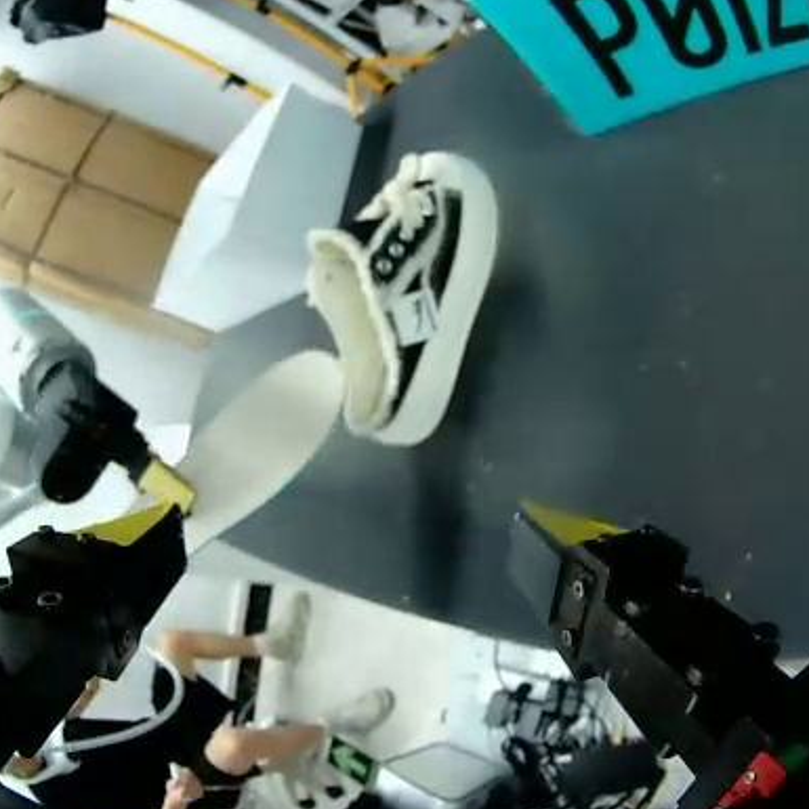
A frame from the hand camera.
If the sneaker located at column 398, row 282 were picked up and set down right beside the shoe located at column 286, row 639, would it have moved mostly away from the camera or toward the camera? Answer: away from the camera
Which of the shoe or the sneaker leaves more empty space between itself and the top of the image? Answer: the shoe
Would the shoe need a longer hook than the sneaker to pull it in to the camera? Answer: yes
Were the photo printed and hung upside down on a wall, which of the sneaker or the shoe would be seen nearer the floor? Answer: the sneaker
